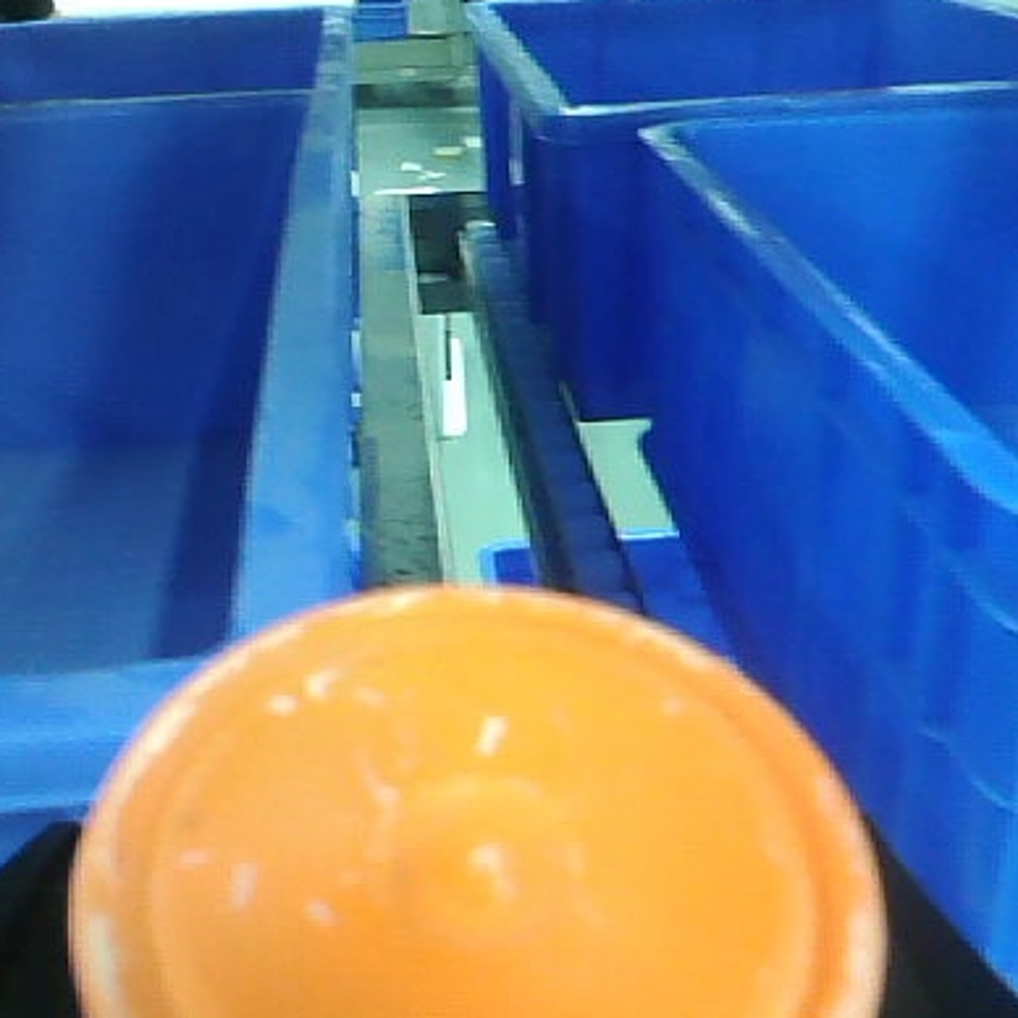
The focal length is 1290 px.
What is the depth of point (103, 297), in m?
0.620
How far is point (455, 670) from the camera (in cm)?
9.2
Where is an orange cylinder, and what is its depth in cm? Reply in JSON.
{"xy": [473, 867], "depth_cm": 8.0}
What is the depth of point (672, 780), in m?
0.086
